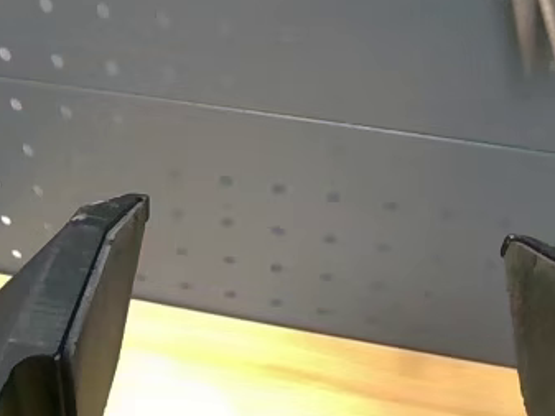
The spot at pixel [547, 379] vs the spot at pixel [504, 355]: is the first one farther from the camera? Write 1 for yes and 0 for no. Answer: 0
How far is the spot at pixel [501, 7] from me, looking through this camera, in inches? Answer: 8.1
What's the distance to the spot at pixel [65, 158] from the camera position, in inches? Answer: 11.6
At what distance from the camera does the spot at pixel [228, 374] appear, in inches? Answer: 11.8
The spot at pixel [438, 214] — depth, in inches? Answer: 10.5
